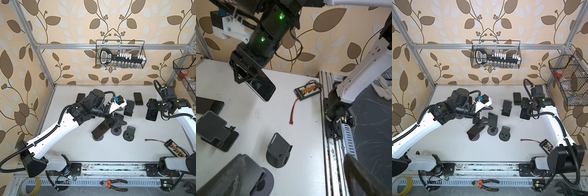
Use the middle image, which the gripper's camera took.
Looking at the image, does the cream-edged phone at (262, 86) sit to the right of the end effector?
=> No
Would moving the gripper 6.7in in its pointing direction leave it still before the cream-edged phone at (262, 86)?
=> Yes
